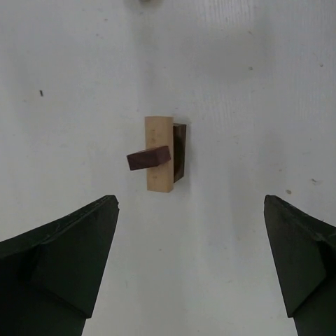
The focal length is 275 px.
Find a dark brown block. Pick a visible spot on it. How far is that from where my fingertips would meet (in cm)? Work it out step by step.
Where the fingertips would meet: at (188, 201), depth ≈ 14.9 cm
Dark brown block: at (180, 152), depth ≈ 29.6 cm
Ahead = object depth − fingertip depth = 29.6 − 14.9 = 14.7 cm
Right of the fingertips ≈ -1.4 cm
Down from the fingertips ≈ -3.7 cm
Total distance = √(ahead² + right² + down²) = √(14.7² + (-1.4)² + (-3.7)²) = 15.2 cm
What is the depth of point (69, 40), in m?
0.316
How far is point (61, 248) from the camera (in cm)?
9.2
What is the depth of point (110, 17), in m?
0.295
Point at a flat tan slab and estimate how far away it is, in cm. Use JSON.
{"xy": [159, 143], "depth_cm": 26.5}
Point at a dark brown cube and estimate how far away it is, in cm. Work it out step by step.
Position in the image: (148, 159)
Edges: (128, 163), (169, 154)
Span in the image = √((169 − 128)² + (163 − 154)²) = 42 px
Physical span ≈ 3.8 cm
Distance = focal length × physical span / span in the image = 275 × 3.8 / 42 = 24.9 cm
